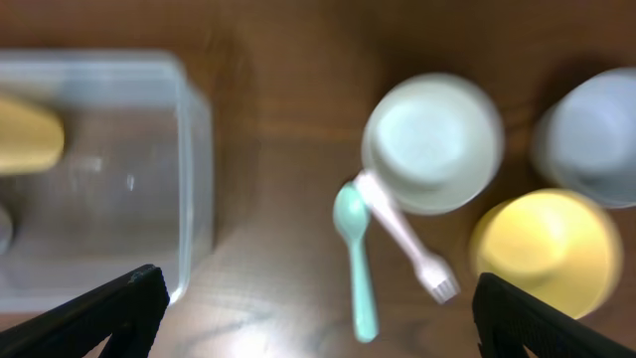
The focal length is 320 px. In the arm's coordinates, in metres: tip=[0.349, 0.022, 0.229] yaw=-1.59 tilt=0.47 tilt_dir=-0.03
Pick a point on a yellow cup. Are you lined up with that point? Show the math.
Yellow cup: at (547, 239)
Going straight down, the gripper lands at: (315, 222)
Offset right in the picture ≈ 0.237 m
Offset up in the picture ≈ -0.016 m
Picture right, in the arm's axes = (cos(yaw), sin(yaw)) = (cos(-1.59), sin(-1.59)) = (-0.019, -1.000)
Picture up, in the arm's axes = (-sin(yaw), cos(yaw)) = (1.000, -0.019)
Move = offset right * picture right + offset up * picture up = 0.237 * (-0.019, -1.000) + (-0.016) * (1.000, -0.019) = (-0.021, -0.237) m
Target = tip + move = (0.349, 0.022) + (-0.021, -0.237) = (0.328, -0.215) m
Distance to move = sqrt((-0.021)^2 + (-0.237)^2) = 0.238 m
Lined up (within 0.02 m)? 0.238 >= 0.02, so no
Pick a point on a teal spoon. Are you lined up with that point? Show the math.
Teal spoon: at (352, 215)
Going straight down, the gripper lands at: (315, 222)
Offset right in the picture ≈ 0.037 m
Offset up in the picture ≈ 0.008 m
Picture right, in the arm's axes = (cos(yaw), sin(yaw)) = (cos(-1.59), sin(-1.59)) = (-0.019, -1.000)
Picture up, in the arm's axes = (-sin(yaw), cos(yaw)) = (1.000, -0.019)
Move = offset right * picture right + offset up * picture up = 0.037 * (-0.019, -1.000) + 0.008 * (1.000, -0.019) = (0.007, -0.037) m
Target = tip + move = (0.349, 0.022) + (0.007, -0.037) = (0.356, -0.015) m
Distance to move = sqrt(0.007^2 + (-0.037)^2) = 0.038 m
Lined up (within 0.02 m)? 0.038 >= 0.02, so no
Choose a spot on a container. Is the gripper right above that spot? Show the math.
Container: at (111, 213)
Going straight down, the gripper lands at: (315, 222)
Offset right in the picture ≈ -0.214 m
Offset up in the picture ≈ 0.009 m
Picture right, in the arm's axes = (cos(yaw), sin(yaw)) = (cos(-1.59), sin(-1.59)) = (-0.019, -1.000)
Picture up, in the arm's axes = (-sin(yaw), cos(yaw)) = (1.000, -0.019)
Move = offset right * picture right + offset up * picture up = -0.214 * (-0.019, -1.000) + 0.009 * (1.000, -0.019) = (0.013, 0.214) m
Target = tip + move = (0.349, 0.022) + (0.013, 0.214) = (0.362, 0.236) m
Distance to move = sqrt(0.013^2 + 0.214^2) = 0.214 m
Lined up (within 0.02 m)? 0.214 >= 0.02, so no
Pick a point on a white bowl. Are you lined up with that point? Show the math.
White bowl: at (433, 133)
Going straight down, the gripper lands at: (315, 222)
Offset right in the picture ≈ 0.121 m
Offset up in the picture ≈ 0.091 m
Picture right, in the arm's axes = (cos(yaw), sin(yaw)) = (cos(-1.59), sin(-1.59)) = (-0.019, -1.000)
Picture up, in the arm's axes = (-sin(yaw), cos(yaw)) = (1.000, -0.019)
Move = offset right * picture right + offset up * picture up = 0.121 * (-0.019, -1.000) + 0.091 * (1.000, -0.019) = (0.089, -0.123) m
Target = tip + move = (0.349, 0.022) + (0.089, -0.123) = (0.438, -0.101) m
Distance to move = sqrt(0.089^2 + (-0.123)^2) = 0.152 m
Lined up (within 0.02 m)? 0.152 >= 0.02, so no
